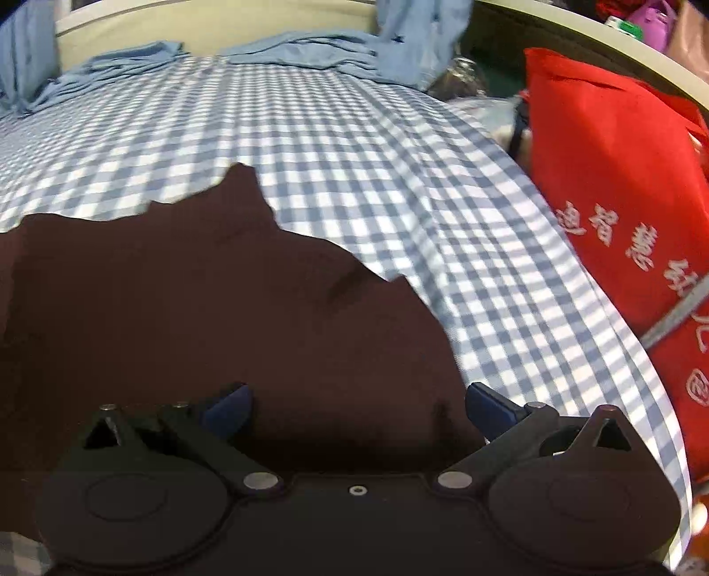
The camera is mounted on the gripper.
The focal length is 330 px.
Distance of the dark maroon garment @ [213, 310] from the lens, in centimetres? 24.0 cm
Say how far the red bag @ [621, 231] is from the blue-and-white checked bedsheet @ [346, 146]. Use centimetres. 38.5 cm
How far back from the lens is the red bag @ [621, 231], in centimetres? 28.9 cm
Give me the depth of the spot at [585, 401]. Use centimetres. 25.4 cm
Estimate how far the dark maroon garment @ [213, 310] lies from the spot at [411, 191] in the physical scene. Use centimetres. 26.4 cm
